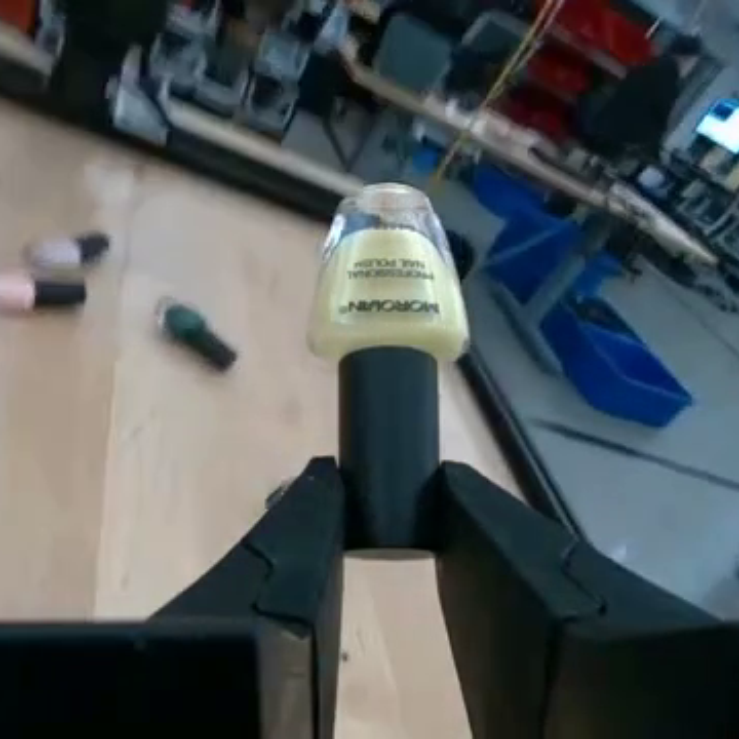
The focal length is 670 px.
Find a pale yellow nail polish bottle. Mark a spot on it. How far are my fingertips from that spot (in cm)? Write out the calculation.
Where the fingertips would meet: pixel (381, 487), depth ≈ 10.9 cm
Pale yellow nail polish bottle: pixel (380, 288), depth ≈ 10.9 cm
Forward = object depth - fingertip depth = 10.9 - 10.9 = 0.0 cm
Right of the fingertips ≈ 0.0 cm
Down from the fingertips ≈ -3.2 cm
Total distance = sqrt(forward^2 + right^2 + down^2) = sqrt(0.0^2 + 0.0^2 + (-3.2)^2) = 3.2 cm
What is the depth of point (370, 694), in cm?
29.8
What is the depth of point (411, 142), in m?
3.593
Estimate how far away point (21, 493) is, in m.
0.293
